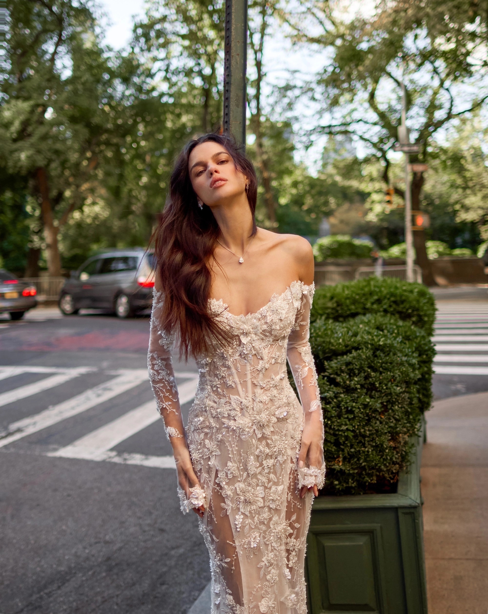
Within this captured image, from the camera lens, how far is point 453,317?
15.0 metres

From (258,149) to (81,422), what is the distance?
19381mm

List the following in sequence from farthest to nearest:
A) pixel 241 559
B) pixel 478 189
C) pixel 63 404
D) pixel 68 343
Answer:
pixel 478 189 → pixel 68 343 → pixel 63 404 → pixel 241 559

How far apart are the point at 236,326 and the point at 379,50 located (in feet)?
68.8

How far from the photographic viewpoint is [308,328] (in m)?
2.34

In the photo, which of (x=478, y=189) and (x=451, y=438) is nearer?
(x=451, y=438)

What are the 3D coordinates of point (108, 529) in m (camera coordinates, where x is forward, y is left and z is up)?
(4.40, 1.01, -1.65)

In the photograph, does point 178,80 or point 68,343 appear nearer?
point 68,343

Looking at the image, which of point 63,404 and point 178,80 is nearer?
point 63,404

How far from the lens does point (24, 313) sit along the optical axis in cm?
2025

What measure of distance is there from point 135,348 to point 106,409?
4470mm

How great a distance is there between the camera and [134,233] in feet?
124

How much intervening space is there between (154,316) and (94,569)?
93.7 inches

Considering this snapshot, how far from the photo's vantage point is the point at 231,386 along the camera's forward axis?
2131mm

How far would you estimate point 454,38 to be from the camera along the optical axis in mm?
17438

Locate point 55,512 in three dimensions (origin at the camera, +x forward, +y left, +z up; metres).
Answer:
(4.77, 1.52, -1.66)

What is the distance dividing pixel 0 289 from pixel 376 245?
29.5 m

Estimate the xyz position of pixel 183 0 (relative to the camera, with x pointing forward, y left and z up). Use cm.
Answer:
(2505, 258, 1296)

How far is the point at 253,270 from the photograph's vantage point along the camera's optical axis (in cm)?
222

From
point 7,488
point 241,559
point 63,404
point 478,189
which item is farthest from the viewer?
point 478,189

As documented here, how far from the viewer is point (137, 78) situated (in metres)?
25.5

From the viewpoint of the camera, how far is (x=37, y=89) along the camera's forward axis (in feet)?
76.9

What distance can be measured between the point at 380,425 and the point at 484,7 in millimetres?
14131
